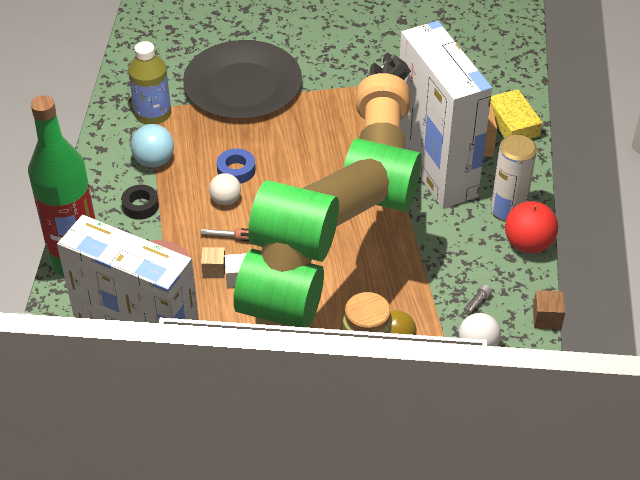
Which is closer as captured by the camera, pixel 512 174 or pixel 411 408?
pixel 411 408

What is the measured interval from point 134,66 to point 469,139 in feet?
1.765

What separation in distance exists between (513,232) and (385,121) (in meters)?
0.247

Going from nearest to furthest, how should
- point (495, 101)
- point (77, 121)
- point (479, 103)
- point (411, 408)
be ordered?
point (411, 408) → point (479, 103) → point (495, 101) → point (77, 121)

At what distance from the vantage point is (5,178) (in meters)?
2.877

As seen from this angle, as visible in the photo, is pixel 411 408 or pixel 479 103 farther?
pixel 479 103

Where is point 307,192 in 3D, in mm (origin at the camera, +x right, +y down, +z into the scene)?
(-15, -58, 1560)

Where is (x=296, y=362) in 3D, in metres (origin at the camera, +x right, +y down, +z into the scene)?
(-0.020, 0.103, 1.063)

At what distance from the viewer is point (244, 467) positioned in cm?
119.3

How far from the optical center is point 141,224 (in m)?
1.894

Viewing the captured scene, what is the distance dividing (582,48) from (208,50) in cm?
135.6

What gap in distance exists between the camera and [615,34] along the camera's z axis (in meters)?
3.219

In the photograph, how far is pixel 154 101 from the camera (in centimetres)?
200.3

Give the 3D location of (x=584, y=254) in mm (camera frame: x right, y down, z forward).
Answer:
(567, 31, 2722)

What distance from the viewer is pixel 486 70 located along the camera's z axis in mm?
2128

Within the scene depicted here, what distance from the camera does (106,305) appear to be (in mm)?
1644

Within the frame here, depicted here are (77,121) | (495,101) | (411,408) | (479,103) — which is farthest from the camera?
(77,121)

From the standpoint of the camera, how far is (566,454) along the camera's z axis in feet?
3.707

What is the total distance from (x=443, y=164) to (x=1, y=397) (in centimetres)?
89.1

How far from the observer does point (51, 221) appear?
1738mm

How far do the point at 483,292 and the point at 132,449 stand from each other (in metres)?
0.734

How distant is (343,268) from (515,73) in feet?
1.710
